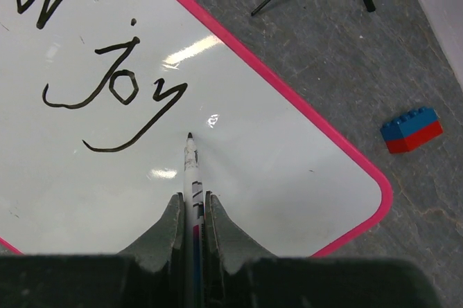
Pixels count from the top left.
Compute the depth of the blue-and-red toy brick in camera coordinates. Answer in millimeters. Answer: 396 millimeters
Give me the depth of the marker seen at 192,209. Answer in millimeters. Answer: 117 millimeters
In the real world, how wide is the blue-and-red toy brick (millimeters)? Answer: 47 millimeters
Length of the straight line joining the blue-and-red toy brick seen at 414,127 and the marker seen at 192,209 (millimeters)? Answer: 408 millimeters
